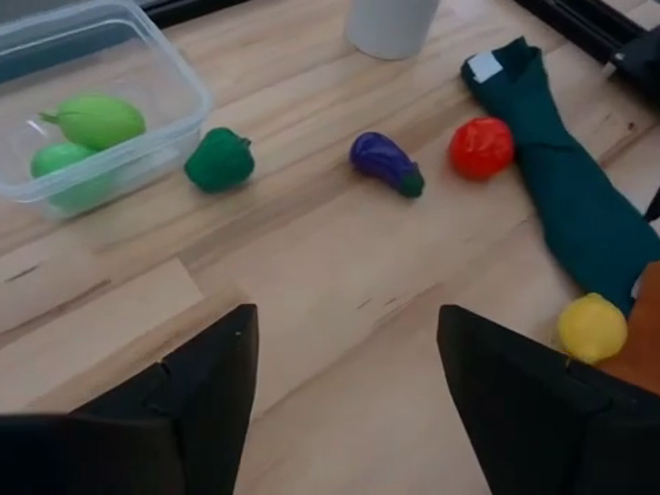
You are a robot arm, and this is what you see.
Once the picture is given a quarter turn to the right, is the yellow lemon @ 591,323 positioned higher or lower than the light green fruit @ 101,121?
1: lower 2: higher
1
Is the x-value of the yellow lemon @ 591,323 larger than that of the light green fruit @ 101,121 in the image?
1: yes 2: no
1
